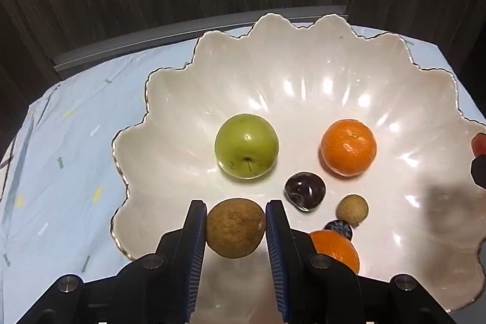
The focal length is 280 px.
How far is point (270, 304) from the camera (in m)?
0.16
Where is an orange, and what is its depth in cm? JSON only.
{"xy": [347, 142], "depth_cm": 20.2}
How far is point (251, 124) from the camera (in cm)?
20.3
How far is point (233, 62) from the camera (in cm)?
25.0
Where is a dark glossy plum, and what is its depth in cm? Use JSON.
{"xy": [304, 189], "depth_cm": 19.7}
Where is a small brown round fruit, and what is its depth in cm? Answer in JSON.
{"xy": [234, 224], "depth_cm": 10.9}
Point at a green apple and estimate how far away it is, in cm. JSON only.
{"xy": [247, 145], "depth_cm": 19.9}
